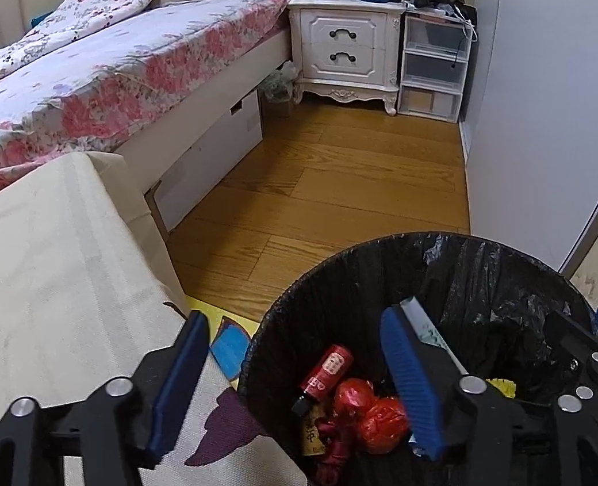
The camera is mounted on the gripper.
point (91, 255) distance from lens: 19.1 cm
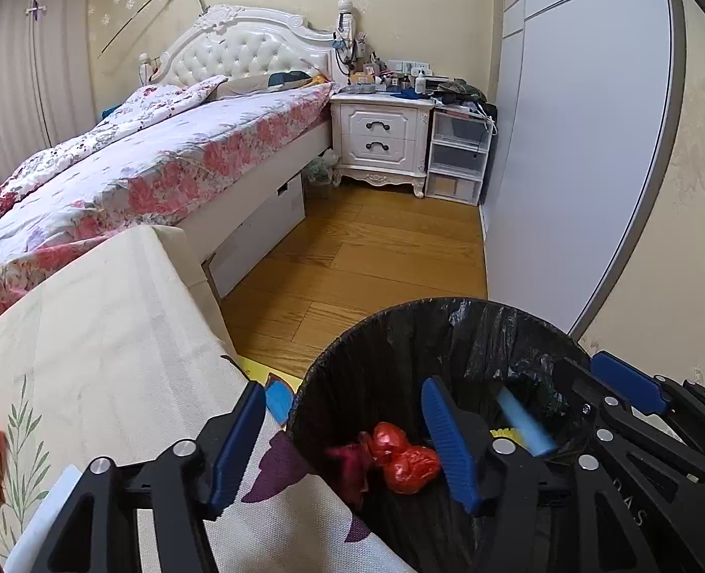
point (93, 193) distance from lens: 46.6 cm
